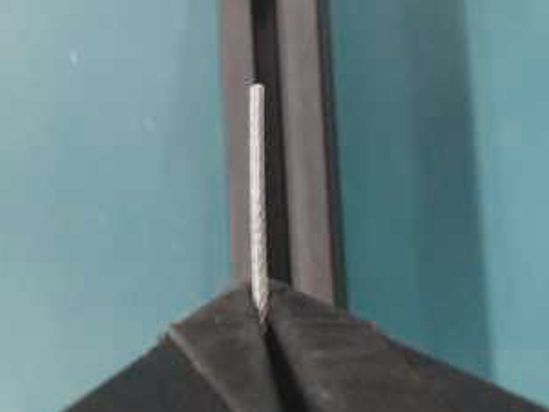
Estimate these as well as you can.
range to the spot at pixel (471, 285)	25.2 cm.
Distance (the rail @ (290, 99), the spot at pixel (115, 190))	5.3 cm.
the rail @ (290, 99)-the spot at pixel (394, 370) closer to camera	The spot at pixel (394, 370).
